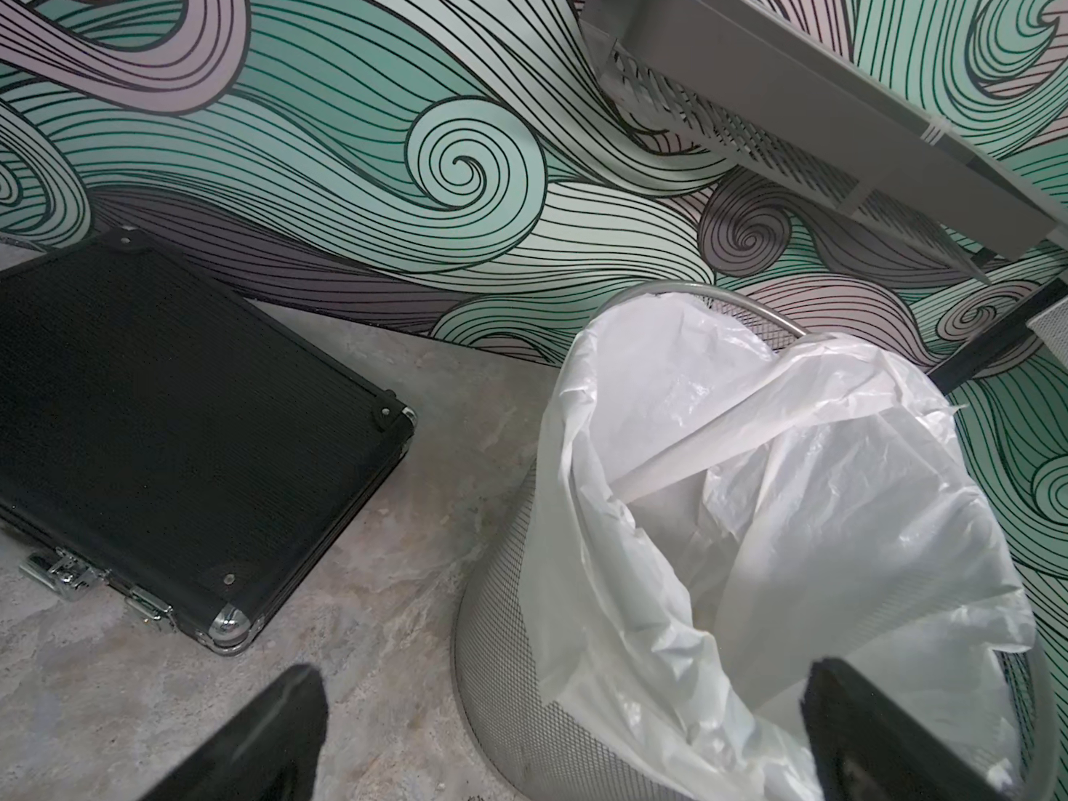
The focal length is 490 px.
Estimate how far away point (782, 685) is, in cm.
32.1
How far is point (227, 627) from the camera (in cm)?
29.2
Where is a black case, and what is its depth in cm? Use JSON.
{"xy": [126, 410], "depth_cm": 33.4}
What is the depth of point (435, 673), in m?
0.376
